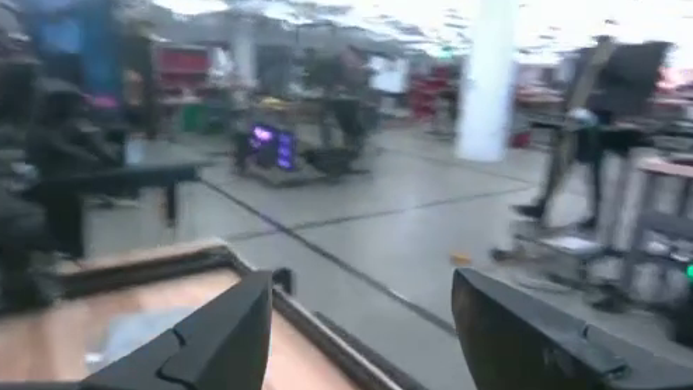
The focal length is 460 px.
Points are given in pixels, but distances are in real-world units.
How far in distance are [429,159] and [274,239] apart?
3185 mm

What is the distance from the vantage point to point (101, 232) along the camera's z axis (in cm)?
311.0

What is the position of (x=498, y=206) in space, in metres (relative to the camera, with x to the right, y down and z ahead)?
(1.459, 0.117, 4.484)

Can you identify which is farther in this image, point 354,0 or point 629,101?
point 354,0

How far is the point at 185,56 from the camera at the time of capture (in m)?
5.367

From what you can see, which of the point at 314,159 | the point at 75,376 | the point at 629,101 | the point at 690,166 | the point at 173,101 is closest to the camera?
the point at 75,376

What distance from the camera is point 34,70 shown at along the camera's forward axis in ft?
1.898

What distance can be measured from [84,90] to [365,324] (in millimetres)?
1725

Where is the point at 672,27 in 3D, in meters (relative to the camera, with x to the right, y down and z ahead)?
(3.137, -1.615, 4.596)

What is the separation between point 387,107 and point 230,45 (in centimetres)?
207.6

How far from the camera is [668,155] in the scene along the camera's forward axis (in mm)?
2661

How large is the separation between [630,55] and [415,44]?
10.629 feet

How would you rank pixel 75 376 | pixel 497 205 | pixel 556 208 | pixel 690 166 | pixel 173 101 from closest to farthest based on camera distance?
pixel 75 376
pixel 690 166
pixel 556 208
pixel 497 205
pixel 173 101

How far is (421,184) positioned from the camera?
5.133 meters

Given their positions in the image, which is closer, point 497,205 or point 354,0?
point 497,205

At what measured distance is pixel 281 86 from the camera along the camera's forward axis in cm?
550.8

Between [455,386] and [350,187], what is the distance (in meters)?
3.226

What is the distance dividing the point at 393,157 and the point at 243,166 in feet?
6.494

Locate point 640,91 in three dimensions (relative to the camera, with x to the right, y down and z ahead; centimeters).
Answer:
(174.4, -61.2, 281.7)

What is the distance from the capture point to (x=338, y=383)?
0.588 m

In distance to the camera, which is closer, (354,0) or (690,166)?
(690,166)

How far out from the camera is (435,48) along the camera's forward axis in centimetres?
580.3

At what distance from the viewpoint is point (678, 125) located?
2.704 meters
